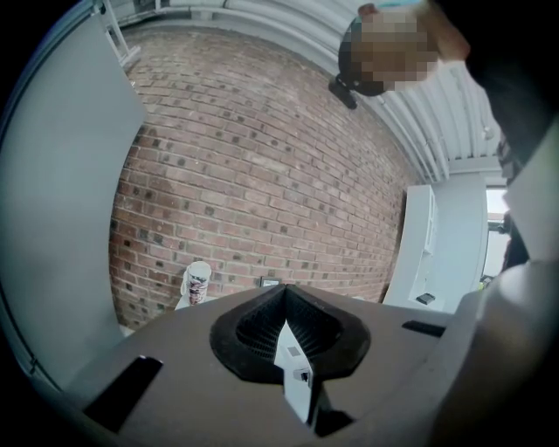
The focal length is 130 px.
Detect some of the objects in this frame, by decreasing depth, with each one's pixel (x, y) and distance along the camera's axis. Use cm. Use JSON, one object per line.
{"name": "small black framed device", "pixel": [265, 281], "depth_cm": 61.3}
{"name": "white paper cup", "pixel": [194, 285], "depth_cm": 40.6}

